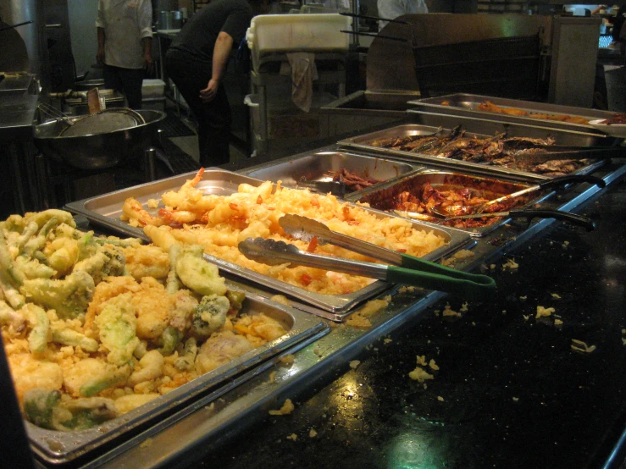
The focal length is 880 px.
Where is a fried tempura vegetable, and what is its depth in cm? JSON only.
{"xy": [66, 411], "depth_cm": 74.0}
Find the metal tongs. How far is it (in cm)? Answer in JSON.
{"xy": [363, 268], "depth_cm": 89.6}
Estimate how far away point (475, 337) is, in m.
0.870
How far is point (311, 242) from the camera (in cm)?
98.9
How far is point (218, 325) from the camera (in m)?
0.828
